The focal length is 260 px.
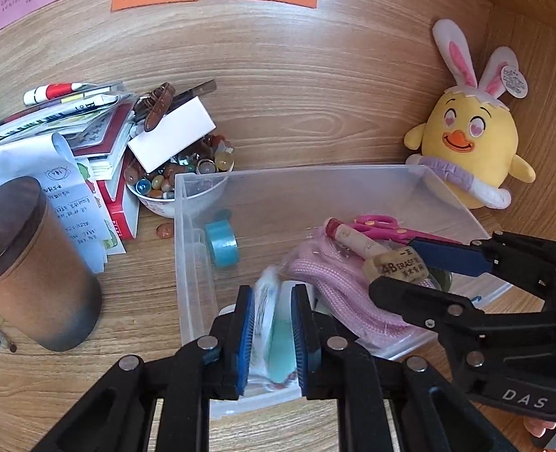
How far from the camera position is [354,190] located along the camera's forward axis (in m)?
0.242

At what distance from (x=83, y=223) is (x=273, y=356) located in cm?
18.6

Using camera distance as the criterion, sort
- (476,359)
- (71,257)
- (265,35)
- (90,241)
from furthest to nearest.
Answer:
(265,35)
(90,241)
(71,257)
(476,359)

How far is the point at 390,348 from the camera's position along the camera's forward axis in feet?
0.376

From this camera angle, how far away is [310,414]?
0.143 metres

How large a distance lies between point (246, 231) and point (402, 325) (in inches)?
6.40

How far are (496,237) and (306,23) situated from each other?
0.267 meters

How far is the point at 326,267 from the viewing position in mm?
168

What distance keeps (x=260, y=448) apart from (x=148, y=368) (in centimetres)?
11.7

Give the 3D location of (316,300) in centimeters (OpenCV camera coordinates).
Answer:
(2.6, 4.9, 16.5)

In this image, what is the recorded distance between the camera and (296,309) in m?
0.100

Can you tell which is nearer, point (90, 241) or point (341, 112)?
point (90, 241)

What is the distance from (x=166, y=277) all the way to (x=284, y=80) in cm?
23.9

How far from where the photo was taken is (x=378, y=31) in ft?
0.766

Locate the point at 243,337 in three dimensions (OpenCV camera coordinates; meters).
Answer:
(-0.012, 0.038, 0.082)

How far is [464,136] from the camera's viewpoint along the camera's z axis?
256 mm

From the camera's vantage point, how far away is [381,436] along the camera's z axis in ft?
0.130

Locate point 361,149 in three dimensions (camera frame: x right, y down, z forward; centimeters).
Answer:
(12.5, -11.5, 36.5)

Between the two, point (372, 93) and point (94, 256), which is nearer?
point (94, 256)

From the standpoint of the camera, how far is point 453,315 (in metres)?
0.084

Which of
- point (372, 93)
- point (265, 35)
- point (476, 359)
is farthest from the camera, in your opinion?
point (372, 93)

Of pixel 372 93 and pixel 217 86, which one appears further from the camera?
pixel 372 93

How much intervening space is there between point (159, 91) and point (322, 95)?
0.624 ft
